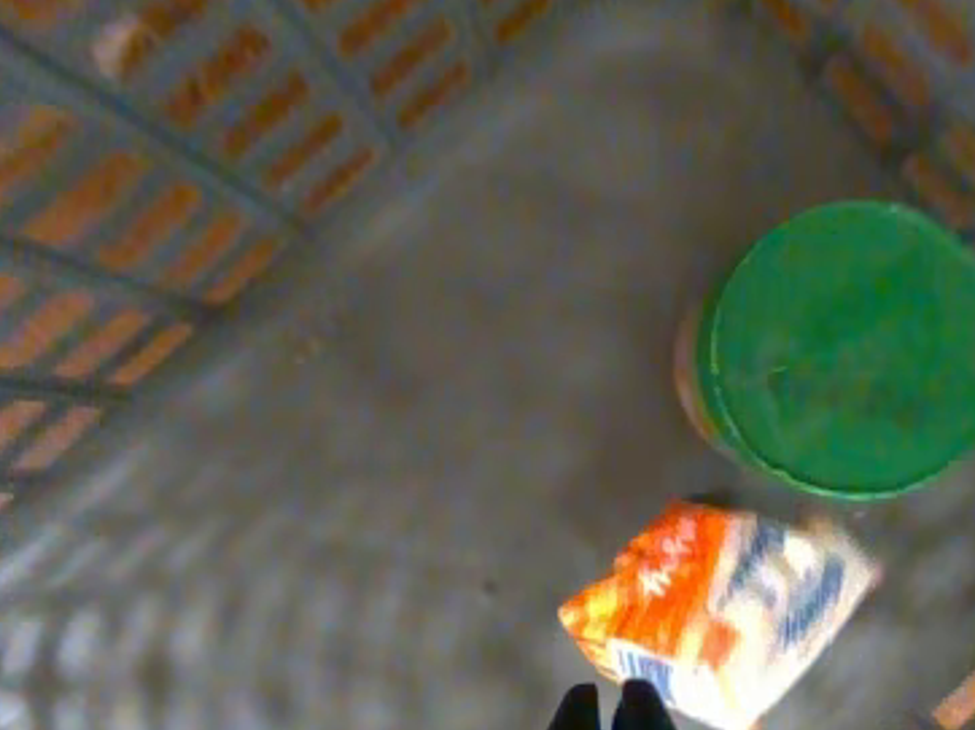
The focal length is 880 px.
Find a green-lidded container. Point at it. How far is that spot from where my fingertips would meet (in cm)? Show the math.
Where the fingertips would meet: pixel (610, 728), depth ~ 9.5 cm
Green-lidded container: pixel (841, 348), depth ~ 18.7 cm
Ahead = object depth - fingertip depth = 18.7 - 9.5 = 9.2 cm
Right of the fingertips ~ 4.8 cm
Down from the fingertips ~ -4.9 cm
Total distance = sqrt(ahead**2 + right**2 + down**2) = sqrt(9.2**2 + 4.8**2 + (-4.9)**2) = 11.5 cm
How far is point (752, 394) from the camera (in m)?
0.187
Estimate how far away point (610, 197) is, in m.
0.271
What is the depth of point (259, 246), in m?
0.241
